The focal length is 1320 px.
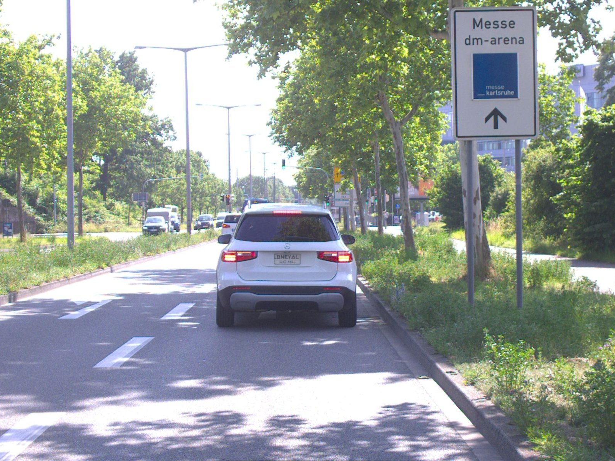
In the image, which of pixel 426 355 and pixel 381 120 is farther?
pixel 381 120

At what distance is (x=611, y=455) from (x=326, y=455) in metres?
1.76

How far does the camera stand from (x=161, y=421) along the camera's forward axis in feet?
30.9

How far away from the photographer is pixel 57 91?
55995 millimetres

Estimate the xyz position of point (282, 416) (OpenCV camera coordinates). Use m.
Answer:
(-0.18, 1.37, 9.80)

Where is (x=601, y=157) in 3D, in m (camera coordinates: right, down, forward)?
(8.86, -2.18, 39.71)

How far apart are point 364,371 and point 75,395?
9.61 feet

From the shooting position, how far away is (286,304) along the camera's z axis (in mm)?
16114

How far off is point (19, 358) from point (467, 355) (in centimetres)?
470

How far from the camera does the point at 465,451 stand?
823 centimetres

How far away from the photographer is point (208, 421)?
31.0 feet

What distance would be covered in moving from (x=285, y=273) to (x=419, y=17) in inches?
426

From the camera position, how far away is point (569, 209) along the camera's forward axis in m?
50.6

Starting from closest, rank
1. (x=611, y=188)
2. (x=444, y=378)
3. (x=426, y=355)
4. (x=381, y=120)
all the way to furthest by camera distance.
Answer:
(x=444, y=378)
(x=426, y=355)
(x=611, y=188)
(x=381, y=120)

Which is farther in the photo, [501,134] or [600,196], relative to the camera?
[600,196]

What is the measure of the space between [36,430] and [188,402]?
172 cm

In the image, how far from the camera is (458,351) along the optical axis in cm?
1244

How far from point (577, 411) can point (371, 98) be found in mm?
32136

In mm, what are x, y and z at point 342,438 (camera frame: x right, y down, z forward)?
(231, 1360, 8679)

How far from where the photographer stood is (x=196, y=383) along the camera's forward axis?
38.3 ft

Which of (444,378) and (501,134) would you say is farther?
(501,134)

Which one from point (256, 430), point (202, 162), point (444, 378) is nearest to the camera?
point (256, 430)

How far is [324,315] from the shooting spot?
1680cm
